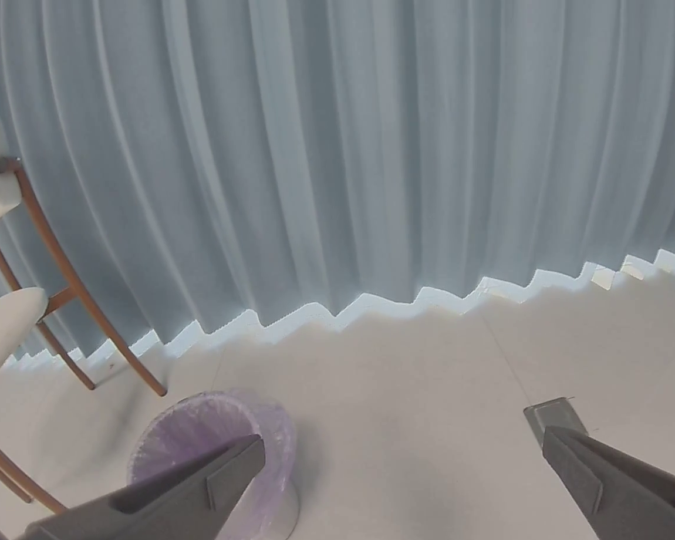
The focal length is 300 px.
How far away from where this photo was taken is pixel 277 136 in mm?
722

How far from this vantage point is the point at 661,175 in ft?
1.93

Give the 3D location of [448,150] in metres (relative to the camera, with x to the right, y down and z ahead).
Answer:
(0.262, -0.301, 0.690)

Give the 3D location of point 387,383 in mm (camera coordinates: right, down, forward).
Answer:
(115, 277, 701)

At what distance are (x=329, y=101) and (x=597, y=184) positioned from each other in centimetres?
76.8

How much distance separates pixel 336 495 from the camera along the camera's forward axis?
49.7 cm

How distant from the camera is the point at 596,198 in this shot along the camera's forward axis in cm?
66.6

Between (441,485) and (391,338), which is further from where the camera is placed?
(391,338)

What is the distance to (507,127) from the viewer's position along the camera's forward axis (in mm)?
636

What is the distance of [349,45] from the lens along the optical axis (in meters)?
0.60

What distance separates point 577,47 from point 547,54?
3.53 inches

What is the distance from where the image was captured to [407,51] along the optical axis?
22.96 inches

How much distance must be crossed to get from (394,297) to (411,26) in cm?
72.5

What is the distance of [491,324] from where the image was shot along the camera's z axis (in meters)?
0.78

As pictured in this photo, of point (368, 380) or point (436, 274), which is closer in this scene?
point (368, 380)

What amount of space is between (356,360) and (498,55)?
0.84 metres

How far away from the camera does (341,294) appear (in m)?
0.91

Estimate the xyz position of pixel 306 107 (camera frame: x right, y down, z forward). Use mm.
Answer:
(-78, -352, 632)

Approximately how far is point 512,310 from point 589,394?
0.35 meters

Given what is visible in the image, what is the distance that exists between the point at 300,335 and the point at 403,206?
1.614ft
